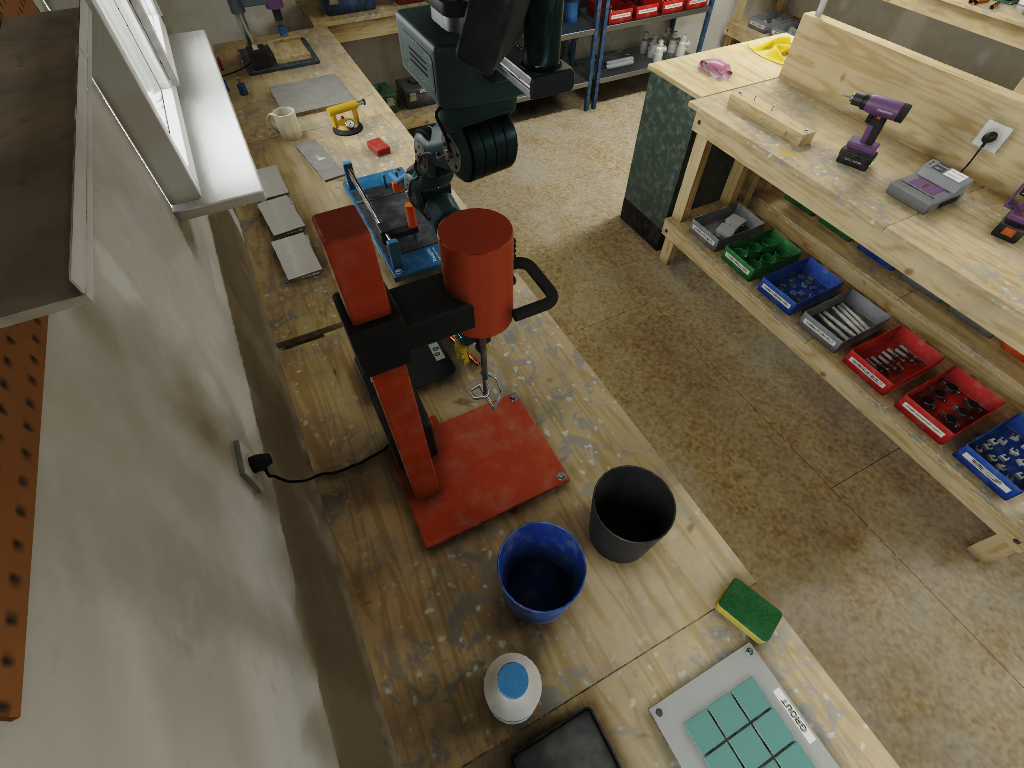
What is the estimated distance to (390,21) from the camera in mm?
2842

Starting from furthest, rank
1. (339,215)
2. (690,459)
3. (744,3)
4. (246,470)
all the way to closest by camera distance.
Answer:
(744,3)
(690,459)
(246,470)
(339,215)

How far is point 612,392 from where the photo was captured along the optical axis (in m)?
2.264

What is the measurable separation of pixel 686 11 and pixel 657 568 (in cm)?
427.6

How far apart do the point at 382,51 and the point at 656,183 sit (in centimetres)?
212.8

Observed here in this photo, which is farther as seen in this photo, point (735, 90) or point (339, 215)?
point (735, 90)

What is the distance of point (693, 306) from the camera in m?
2.599

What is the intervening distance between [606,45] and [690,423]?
3.483 m

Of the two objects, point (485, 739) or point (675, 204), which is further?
point (675, 204)

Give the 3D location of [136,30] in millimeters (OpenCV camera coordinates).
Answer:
(-1064, -1002, 1393)

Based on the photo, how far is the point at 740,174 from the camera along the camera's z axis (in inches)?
98.94

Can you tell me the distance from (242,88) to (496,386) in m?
1.939

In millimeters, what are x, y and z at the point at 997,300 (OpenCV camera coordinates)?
(1396, -240, 1413)

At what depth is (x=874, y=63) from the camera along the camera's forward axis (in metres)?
1.917

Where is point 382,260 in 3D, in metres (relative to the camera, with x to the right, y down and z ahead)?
(-0.394, -0.376, 1.497)

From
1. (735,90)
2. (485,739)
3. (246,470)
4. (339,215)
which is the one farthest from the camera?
(735,90)

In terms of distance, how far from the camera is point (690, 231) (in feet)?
8.262

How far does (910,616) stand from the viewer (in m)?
1.699

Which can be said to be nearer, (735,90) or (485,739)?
(485,739)

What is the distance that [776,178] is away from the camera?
193.2 cm

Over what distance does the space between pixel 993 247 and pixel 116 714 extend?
7.434 ft

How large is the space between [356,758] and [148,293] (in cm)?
91.7

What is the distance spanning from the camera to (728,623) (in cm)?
89.6
